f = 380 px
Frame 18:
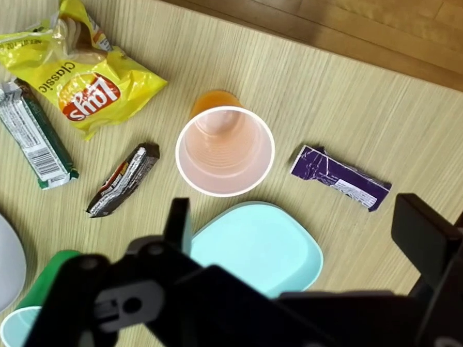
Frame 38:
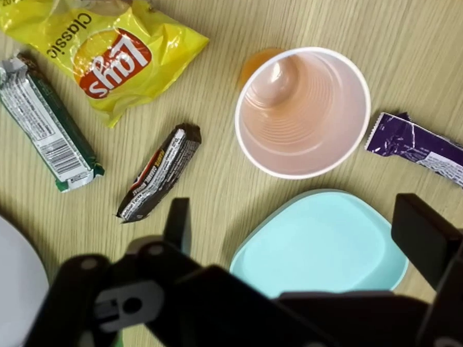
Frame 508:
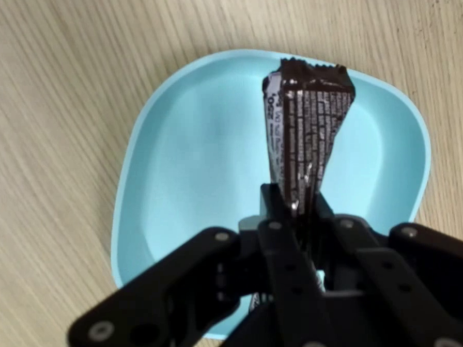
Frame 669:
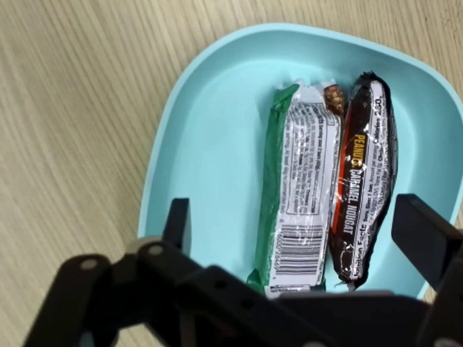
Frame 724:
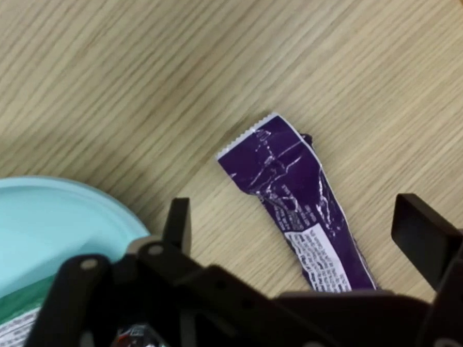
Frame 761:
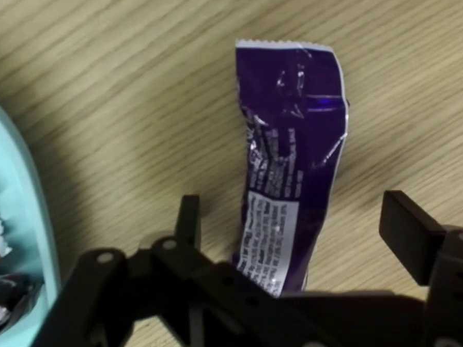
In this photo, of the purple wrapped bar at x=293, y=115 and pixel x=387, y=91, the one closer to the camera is the purple wrapped bar at x=293, y=115.
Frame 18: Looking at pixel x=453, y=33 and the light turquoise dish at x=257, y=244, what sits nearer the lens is the light turquoise dish at x=257, y=244.
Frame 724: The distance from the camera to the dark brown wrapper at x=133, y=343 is 19.7 cm.
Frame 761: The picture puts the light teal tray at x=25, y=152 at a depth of 13.9 cm.
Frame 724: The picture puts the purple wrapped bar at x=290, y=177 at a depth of 20.2 cm.
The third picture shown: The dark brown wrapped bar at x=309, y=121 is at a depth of 13.6 cm.
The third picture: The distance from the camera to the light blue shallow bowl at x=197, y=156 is 23.2 cm.
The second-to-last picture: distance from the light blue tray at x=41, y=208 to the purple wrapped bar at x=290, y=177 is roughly 13.0 cm
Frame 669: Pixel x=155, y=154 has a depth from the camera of 19.3 cm.
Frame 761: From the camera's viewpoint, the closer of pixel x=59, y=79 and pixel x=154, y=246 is pixel x=154, y=246.
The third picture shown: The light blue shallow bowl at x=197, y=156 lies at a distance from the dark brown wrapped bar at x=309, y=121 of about 10.8 cm.
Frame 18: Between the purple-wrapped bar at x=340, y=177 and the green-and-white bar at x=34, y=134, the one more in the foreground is the green-and-white bar.
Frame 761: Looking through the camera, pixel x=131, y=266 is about 11.5 cm away.
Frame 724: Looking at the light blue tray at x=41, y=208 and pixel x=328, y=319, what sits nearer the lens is pixel x=328, y=319.
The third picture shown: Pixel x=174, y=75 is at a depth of 20.0 cm.
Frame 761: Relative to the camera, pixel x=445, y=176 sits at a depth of 17.9 cm.
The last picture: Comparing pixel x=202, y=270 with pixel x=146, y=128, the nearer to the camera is pixel x=202, y=270.
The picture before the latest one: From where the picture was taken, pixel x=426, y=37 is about 20.5 cm away.
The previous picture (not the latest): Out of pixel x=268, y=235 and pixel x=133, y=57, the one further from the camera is pixel x=268, y=235.
